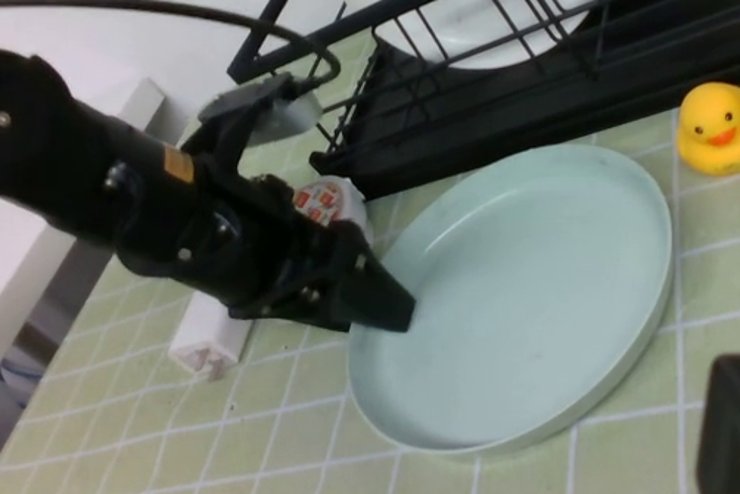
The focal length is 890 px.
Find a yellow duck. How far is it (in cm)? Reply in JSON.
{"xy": [725, 120], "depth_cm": 41.8}
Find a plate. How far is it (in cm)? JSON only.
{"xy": [535, 270], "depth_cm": 47.2}
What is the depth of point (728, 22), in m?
0.472
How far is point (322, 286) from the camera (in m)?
0.458
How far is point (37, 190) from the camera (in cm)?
36.5
